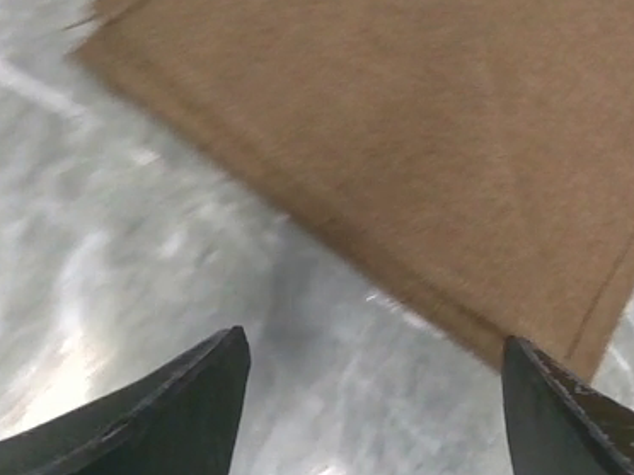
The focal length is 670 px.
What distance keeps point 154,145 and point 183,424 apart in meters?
0.176

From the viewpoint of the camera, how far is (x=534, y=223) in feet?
0.945

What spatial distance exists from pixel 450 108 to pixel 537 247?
72mm

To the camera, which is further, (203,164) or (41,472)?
(203,164)

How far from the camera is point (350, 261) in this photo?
0.270 meters

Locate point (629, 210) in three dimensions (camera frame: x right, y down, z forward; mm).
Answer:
(147, -13, 300)

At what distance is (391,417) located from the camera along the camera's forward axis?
26.8 cm

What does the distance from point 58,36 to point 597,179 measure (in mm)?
233

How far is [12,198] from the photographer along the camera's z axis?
0.835 feet

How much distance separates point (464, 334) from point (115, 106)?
164 mm

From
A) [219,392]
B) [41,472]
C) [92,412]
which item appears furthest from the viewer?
[219,392]

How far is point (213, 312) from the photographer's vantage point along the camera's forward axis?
26.2cm

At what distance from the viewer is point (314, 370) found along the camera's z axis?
26.5 cm

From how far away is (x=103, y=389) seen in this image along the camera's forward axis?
0.822 ft

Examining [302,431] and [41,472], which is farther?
[302,431]

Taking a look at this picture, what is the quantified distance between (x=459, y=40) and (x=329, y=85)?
0.065m

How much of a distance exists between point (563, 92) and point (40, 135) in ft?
0.724

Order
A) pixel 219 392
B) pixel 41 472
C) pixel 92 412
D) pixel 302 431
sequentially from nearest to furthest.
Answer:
pixel 41 472 < pixel 92 412 < pixel 219 392 < pixel 302 431

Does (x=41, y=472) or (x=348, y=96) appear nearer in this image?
(x=41, y=472)

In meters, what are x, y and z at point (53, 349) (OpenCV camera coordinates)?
(-0.093, 0.041, 0.249)

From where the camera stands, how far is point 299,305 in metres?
0.268

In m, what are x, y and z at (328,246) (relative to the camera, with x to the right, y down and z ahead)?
(0.005, 0.004, 0.271)

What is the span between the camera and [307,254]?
0.892 ft
